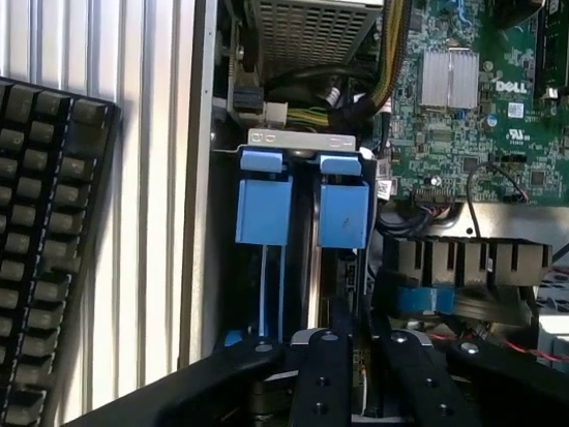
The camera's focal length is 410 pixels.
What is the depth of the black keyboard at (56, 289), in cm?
30.3
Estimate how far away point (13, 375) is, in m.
0.277
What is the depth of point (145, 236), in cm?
31.9
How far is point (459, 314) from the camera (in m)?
0.230
